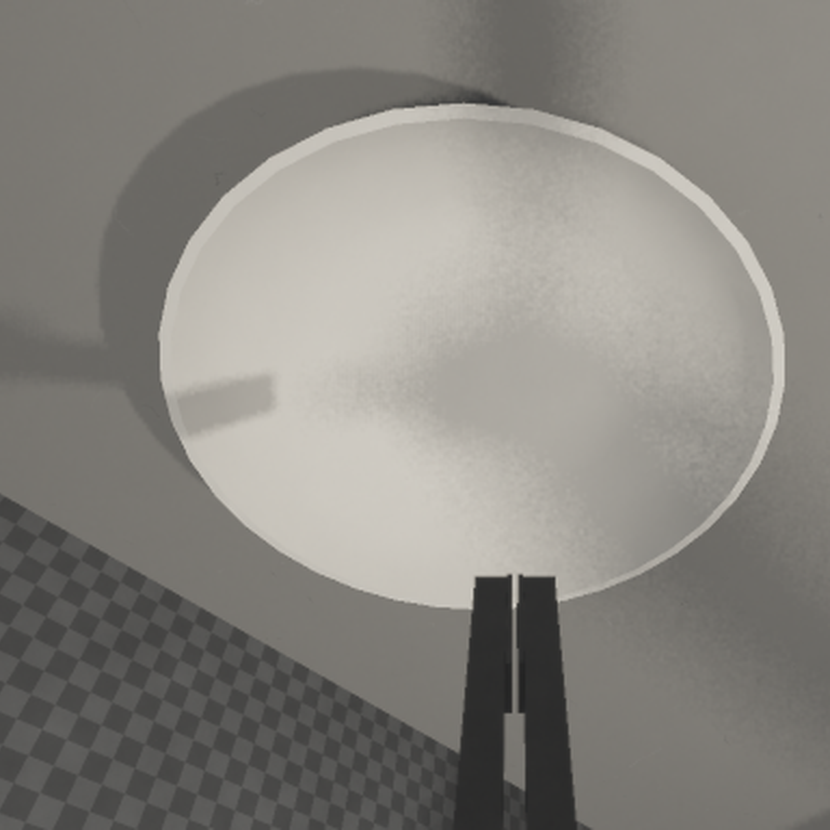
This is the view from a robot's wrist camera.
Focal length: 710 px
[request] How far does the spot at pixel [755, 617] sit from the gripper fingertips?
A: 35.7 centimetres
B: 12.6 centimetres
C: 21.2 centimetres
D: 60.1 centimetres
[reply] C
[request] Identify whether the bowl located at [472, 353] is left or right of the gripper in the image.
A: right
B: left
[reply] B
[request] Teleop check — nudging the hand 7 centimetres forward, would it still be short of the bowl located at [472, 353]?
A: Yes
B: No
[reply] A
